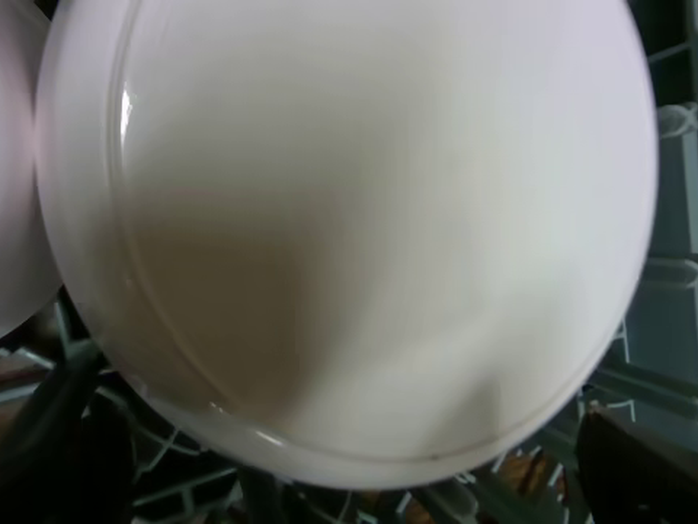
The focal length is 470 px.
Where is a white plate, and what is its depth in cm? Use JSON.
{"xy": [348, 173], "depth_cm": 10.8}
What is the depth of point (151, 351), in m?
0.10
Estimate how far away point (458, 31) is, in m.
0.11
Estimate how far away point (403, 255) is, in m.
0.11
